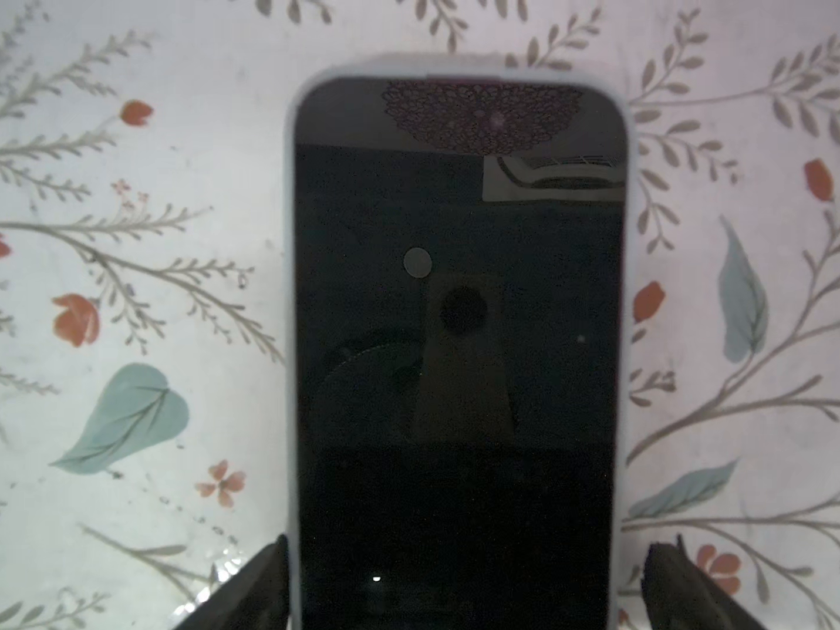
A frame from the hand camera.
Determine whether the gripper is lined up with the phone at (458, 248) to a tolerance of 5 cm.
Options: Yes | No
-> No
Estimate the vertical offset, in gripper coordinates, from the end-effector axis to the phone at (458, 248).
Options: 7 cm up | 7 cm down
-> 7 cm up
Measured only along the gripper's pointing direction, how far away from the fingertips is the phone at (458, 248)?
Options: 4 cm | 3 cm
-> 3 cm
